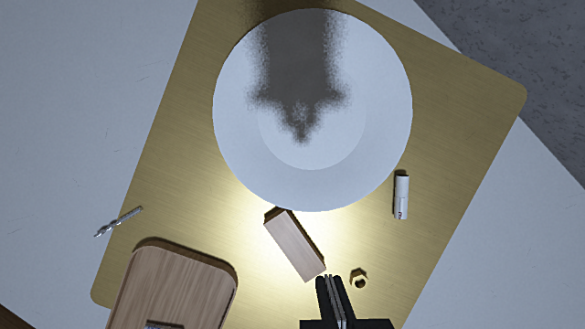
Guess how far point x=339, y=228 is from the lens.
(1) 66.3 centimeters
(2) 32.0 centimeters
(2)
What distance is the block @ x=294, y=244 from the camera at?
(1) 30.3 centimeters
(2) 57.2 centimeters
(1)
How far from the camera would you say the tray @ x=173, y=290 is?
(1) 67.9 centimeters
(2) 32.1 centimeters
(2)
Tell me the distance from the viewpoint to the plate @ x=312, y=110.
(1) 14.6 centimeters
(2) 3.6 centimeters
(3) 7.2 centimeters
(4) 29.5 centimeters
(4)
